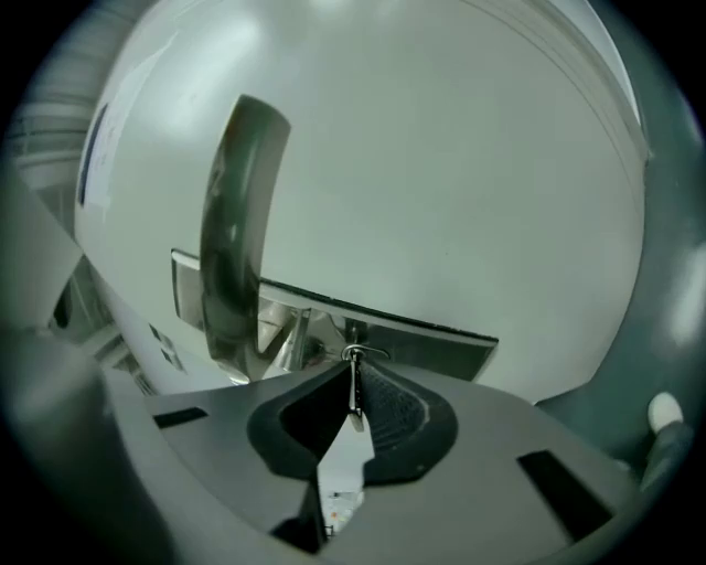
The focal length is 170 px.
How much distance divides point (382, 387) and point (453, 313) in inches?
3.57

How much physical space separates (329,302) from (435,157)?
133 millimetres

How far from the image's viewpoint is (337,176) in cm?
10.0

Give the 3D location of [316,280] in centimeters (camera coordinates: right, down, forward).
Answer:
(-2.8, 0.1, 12.0)

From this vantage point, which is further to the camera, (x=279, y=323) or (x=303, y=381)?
(x=279, y=323)

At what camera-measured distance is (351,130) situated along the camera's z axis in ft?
0.295

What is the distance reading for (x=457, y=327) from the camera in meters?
0.134

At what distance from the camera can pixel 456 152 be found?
0.092 m

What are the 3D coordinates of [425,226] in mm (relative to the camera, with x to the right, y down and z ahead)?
(50, -37, 110)

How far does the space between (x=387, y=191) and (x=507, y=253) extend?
11.8cm

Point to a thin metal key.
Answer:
[354,386]

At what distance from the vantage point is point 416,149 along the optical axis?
0.093m

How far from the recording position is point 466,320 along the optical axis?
13.2 cm

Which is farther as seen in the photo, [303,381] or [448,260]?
[448,260]

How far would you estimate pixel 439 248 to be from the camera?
11.5cm

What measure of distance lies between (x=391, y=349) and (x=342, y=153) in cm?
15.5

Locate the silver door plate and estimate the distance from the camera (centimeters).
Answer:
(431, 342), 13.9 centimeters

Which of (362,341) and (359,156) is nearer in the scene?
(359,156)

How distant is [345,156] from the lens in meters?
0.096

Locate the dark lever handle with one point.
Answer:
(235, 220)
